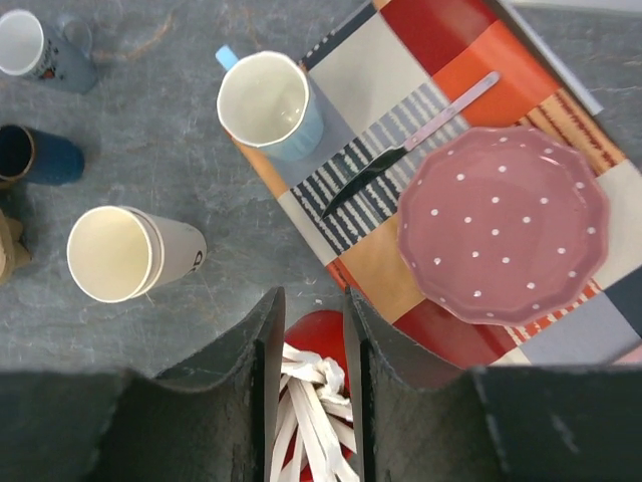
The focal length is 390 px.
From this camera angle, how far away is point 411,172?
41.9cm

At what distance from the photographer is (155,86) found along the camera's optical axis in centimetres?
48.6

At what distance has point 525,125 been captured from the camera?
15.52 inches

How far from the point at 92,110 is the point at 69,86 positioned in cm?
3.7

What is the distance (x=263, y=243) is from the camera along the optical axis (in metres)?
0.458

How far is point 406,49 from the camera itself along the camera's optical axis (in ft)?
1.373

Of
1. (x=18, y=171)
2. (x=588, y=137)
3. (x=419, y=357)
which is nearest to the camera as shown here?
(x=419, y=357)

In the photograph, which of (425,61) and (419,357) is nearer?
(419,357)

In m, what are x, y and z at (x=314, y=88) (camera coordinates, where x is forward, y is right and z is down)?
(0.440, -0.005, -0.172)

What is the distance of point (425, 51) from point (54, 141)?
17.26 inches

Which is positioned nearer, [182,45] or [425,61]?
[425,61]

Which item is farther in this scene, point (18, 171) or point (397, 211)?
point (18, 171)

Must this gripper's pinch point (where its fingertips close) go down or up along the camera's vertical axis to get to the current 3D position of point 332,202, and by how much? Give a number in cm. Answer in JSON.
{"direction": "up", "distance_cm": 6.4}

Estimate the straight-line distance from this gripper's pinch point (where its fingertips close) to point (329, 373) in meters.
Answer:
0.095

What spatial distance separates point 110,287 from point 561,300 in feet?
1.398

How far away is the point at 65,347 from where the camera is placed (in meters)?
0.517

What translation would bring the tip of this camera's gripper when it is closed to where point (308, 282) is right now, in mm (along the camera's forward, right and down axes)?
(298, -10, 26)

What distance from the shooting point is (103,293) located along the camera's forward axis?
35.8 cm

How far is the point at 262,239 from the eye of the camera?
458 mm

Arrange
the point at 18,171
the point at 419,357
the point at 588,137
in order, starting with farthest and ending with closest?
the point at 18,171, the point at 588,137, the point at 419,357

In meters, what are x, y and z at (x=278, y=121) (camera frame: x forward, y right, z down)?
(0.434, -0.045, -0.134)

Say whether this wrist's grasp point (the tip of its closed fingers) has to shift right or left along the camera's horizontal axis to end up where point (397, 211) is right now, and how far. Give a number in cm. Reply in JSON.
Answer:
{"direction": "right", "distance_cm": 8.2}

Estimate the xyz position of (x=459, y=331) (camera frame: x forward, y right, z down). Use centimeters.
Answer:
(41.0, 14.7, 9.4)

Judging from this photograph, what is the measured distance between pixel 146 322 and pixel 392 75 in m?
0.414

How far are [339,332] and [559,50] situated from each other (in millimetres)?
358

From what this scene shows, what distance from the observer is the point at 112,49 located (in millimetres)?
498

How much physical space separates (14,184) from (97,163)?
13.6 centimetres
